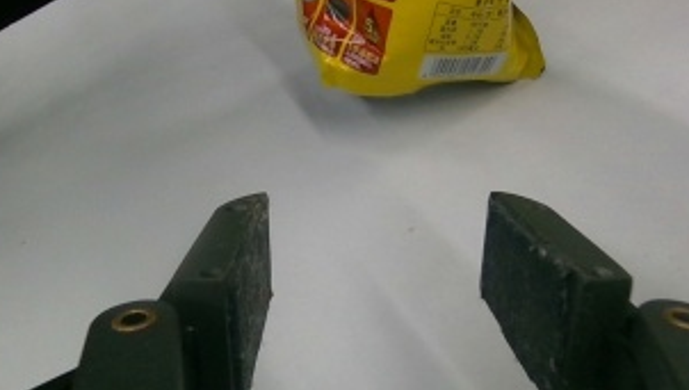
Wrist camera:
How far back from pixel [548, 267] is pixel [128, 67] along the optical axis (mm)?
223 mm
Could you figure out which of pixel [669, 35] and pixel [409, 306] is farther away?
pixel [669, 35]
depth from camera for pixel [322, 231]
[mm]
195 mm
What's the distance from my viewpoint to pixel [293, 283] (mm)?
184 mm
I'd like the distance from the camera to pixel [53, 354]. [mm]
190 mm
